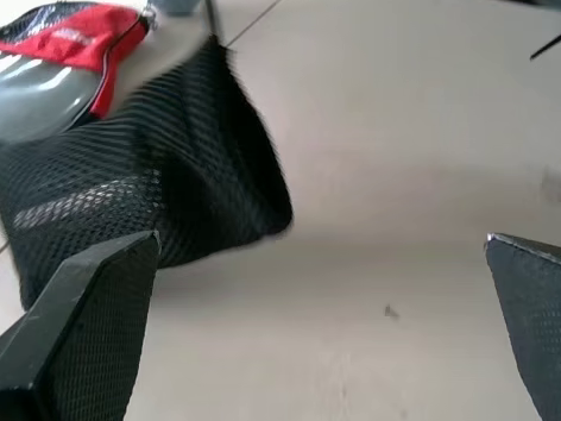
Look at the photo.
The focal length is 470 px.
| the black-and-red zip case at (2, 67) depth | 34.5 cm |
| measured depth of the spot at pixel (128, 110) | 19.0 cm |
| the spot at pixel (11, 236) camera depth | 19.6 cm |
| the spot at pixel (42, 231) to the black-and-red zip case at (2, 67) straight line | 22.1 cm |
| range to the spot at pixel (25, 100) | 31.5 cm |
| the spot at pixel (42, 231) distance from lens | 19.0 cm |
